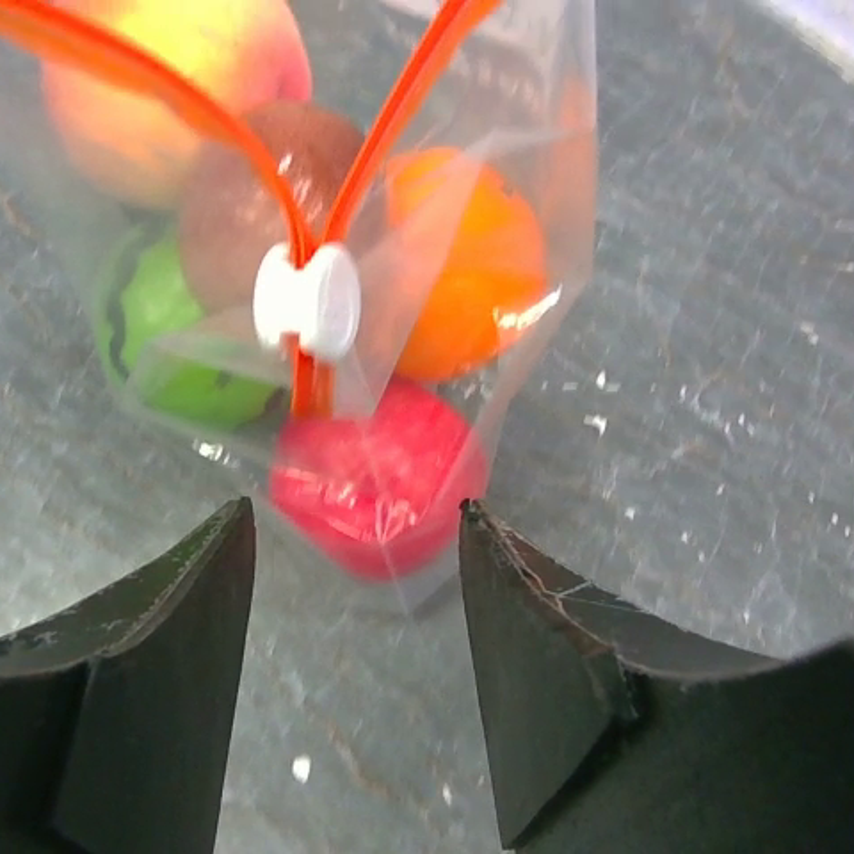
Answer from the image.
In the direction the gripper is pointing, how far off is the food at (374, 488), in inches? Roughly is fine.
That'd be 2 in.
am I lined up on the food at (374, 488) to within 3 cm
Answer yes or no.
No.
